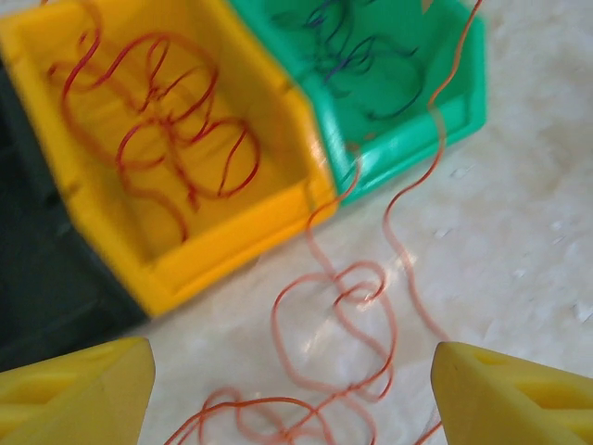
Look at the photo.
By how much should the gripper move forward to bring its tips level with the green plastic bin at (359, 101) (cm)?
22.0
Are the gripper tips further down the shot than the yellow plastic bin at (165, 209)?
yes
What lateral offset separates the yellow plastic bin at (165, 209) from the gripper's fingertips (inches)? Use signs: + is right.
-3.3
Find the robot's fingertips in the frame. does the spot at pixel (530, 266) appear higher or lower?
higher
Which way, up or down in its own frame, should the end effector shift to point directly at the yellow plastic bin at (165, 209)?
down
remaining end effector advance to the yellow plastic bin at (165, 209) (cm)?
15.0
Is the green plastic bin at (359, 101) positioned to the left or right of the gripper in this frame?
right
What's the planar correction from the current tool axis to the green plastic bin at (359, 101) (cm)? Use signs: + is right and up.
[5.0, 3.5]
